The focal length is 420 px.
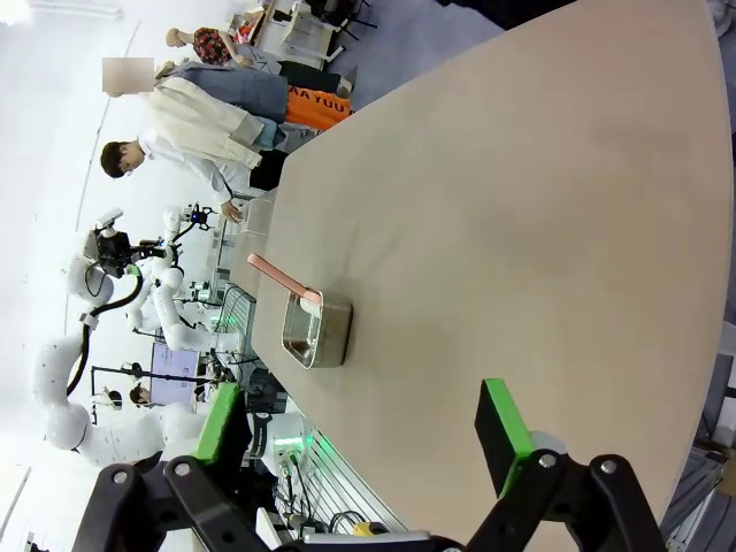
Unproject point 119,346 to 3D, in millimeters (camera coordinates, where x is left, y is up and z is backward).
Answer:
(2944, -736, -4241)

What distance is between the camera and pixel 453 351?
429 millimetres

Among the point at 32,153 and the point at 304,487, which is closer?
the point at 304,487

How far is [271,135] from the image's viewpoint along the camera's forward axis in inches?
72.52

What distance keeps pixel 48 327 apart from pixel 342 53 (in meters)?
4.878

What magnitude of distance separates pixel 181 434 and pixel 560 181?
98.0cm

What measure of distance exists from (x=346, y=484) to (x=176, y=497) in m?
0.886

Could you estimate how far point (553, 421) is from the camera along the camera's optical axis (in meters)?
0.303

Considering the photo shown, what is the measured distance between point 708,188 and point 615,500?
251mm

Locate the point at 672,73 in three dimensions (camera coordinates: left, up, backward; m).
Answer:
(-0.238, 0.166, -0.234)

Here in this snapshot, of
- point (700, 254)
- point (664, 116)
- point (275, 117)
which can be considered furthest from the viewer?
point (275, 117)

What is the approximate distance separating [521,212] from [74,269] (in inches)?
39.04

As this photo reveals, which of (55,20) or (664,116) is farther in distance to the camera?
(55,20)

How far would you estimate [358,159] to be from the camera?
729 millimetres

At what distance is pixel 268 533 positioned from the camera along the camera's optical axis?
1178mm

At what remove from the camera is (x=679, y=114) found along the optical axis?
0.762 feet

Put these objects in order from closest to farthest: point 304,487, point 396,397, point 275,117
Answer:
point 396,397 < point 304,487 < point 275,117

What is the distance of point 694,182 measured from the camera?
8.76 inches

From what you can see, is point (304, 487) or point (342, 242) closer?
point (342, 242)

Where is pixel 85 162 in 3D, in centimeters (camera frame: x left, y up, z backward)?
(354.1, 151.0, -418.5)

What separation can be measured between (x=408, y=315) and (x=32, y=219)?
557.8 cm

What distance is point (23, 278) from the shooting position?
13.116 ft

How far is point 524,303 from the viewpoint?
355 millimetres
